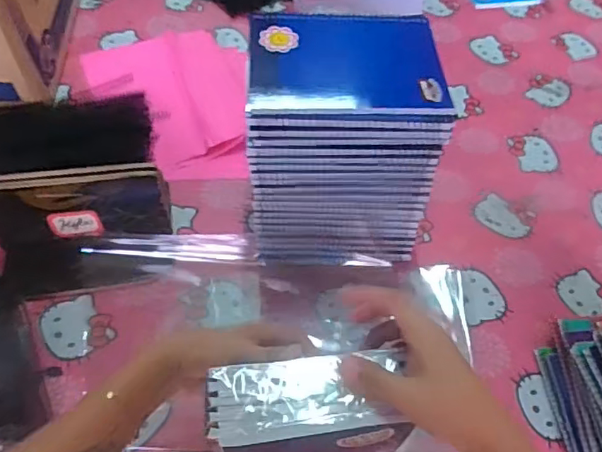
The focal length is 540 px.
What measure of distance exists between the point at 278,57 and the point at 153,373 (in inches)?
13.23

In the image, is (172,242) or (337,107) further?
(172,242)

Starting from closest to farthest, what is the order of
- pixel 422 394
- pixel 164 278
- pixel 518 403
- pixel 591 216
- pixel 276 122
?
pixel 422 394 < pixel 276 122 < pixel 518 403 < pixel 164 278 < pixel 591 216

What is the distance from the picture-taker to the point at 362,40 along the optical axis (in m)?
0.587

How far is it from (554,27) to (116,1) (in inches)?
32.58

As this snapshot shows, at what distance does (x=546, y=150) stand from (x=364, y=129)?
17.43 inches

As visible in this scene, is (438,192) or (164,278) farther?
(438,192)

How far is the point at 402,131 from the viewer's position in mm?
539

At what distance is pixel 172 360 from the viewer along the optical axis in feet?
1.469

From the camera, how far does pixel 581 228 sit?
29.81 inches

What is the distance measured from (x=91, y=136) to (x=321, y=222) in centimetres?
40.6

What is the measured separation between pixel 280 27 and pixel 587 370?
47.3cm

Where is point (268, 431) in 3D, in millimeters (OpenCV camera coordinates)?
(-22, 146, 376)

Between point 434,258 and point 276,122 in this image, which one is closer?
point 276,122

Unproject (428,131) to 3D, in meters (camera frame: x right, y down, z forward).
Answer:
(0.126, -0.092, 0.532)

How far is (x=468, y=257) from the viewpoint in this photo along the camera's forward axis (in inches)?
28.14

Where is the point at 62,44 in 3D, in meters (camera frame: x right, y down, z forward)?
(-0.389, -0.295, 0.952)

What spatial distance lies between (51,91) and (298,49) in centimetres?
47.5

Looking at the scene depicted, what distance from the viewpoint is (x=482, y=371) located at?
622 millimetres

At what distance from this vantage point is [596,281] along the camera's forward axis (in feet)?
2.280

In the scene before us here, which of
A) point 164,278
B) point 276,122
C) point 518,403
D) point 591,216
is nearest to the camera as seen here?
point 276,122

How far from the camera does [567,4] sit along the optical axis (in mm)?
1101

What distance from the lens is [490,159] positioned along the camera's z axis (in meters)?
0.826
